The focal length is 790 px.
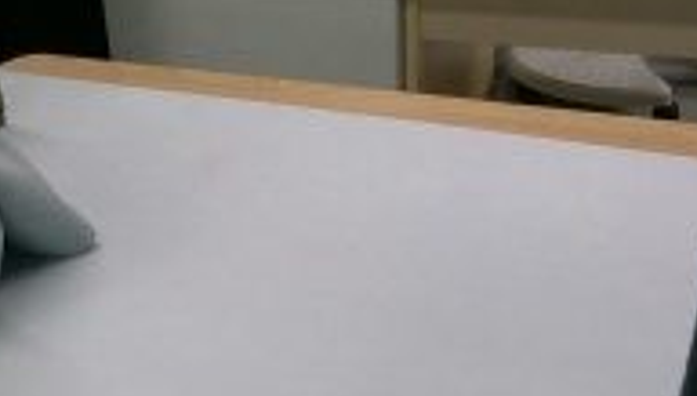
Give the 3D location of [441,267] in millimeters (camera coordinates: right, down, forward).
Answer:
(39, 31, 357)

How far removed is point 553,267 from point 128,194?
0.738 feet

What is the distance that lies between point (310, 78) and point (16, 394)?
4.932 ft

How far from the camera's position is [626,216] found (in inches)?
15.35

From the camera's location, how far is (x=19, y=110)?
555mm

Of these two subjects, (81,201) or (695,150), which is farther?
(695,150)

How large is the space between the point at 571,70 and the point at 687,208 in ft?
5.641

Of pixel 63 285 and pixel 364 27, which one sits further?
pixel 364 27

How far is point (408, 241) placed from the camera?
0.376 m

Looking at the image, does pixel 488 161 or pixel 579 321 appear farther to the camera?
pixel 488 161

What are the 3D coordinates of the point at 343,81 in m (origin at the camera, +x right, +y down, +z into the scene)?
(-0.018, -0.250, 1.731)

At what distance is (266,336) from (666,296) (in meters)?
0.160

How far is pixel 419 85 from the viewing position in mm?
1703

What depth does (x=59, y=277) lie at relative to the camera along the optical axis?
1.170ft

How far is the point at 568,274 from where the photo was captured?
0.349 m

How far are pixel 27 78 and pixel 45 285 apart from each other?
329 millimetres

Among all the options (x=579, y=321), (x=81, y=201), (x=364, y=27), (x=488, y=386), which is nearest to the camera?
(x=488, y=386)

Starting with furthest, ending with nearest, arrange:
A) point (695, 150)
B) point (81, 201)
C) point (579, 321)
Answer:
point (695, 150)
point (81, 201)
point (579, 321)

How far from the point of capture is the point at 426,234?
1.255 feet

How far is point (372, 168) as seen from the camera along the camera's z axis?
445 millimetres

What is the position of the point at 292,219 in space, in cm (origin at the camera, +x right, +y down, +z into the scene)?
(-3.0, 1.1, 39.9)

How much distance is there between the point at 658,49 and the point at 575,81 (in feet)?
1.605

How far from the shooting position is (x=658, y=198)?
40.5 cm
